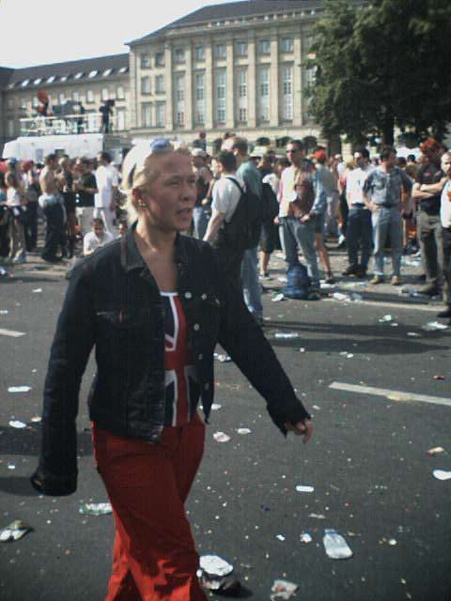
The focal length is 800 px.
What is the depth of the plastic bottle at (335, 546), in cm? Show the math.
Opposite edges: (325, 529), (344, 559)
True size ≈ 16.8 cm
Size in pixels = √((344 - 325)² + (559 - 529)²) = 36 px
Distance = focal length × true size / size in pixels = 800 × 16.8 / 36 = 373.3 cm
